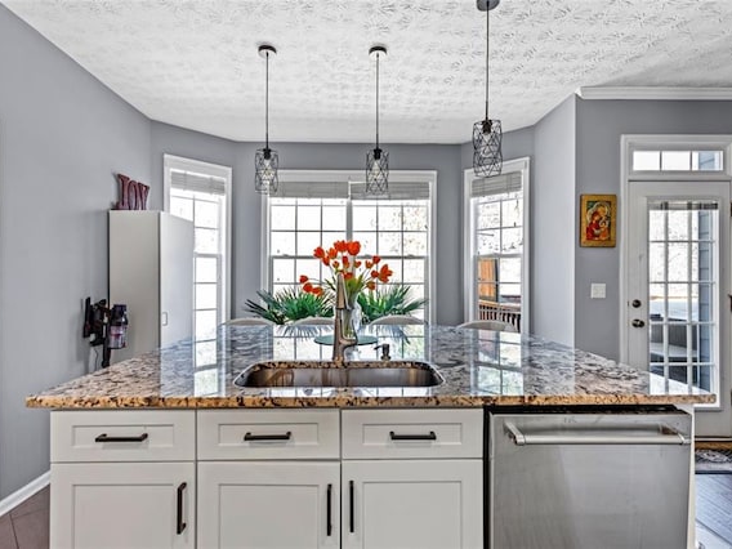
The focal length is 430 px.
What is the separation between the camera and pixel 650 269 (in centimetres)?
340

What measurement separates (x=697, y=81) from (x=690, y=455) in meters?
3.21

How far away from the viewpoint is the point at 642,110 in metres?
3.42

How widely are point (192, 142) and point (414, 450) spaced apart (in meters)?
3.95

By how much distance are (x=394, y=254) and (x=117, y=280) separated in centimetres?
267

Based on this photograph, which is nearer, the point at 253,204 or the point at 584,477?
the point at 584,477

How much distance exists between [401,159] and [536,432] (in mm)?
3835

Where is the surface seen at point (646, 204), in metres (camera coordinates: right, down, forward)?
(2.18, -0.55, 3.39)

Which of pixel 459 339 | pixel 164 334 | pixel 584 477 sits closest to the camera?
pixel 584 477

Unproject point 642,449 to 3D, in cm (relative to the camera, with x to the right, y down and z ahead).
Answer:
(80, 51, 126)

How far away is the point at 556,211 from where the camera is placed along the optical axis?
3.73 meters

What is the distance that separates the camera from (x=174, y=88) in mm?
3303

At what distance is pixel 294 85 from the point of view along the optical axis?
3278 millimetres

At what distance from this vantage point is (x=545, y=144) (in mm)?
3919

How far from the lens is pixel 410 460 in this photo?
1274 mm

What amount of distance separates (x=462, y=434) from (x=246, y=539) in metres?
0.70

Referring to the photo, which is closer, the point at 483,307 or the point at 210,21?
the point at 210,21

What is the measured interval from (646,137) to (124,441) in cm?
393

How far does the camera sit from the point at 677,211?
3.38m

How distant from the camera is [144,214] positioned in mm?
3233

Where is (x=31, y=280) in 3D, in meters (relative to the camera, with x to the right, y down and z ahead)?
(-1.95, 0.03, 2.48)

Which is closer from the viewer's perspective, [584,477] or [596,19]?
[584,477]

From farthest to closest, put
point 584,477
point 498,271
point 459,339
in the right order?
1. point 498,271
2. point 459,339
3. point 584,477
